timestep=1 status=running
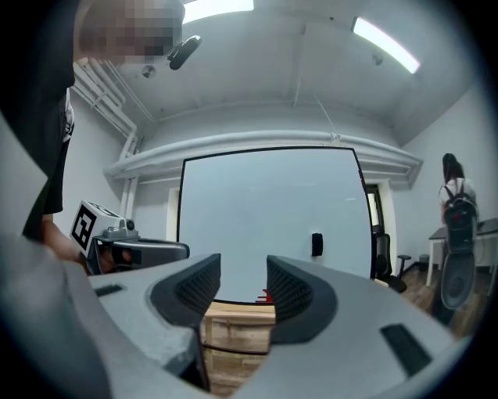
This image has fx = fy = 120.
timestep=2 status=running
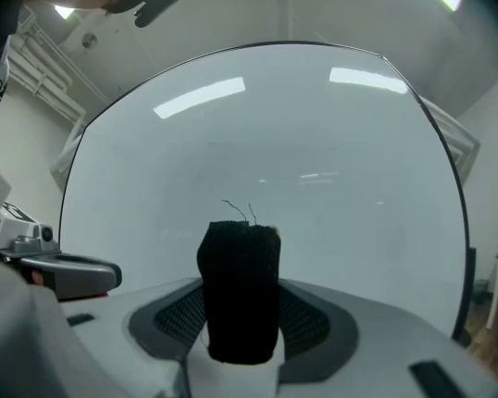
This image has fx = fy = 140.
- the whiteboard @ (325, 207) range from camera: 18 cm
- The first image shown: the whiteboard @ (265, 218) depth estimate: 64 cm
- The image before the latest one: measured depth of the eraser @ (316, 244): 55 cm
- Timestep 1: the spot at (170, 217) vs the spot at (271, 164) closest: the spot at (271, 164)
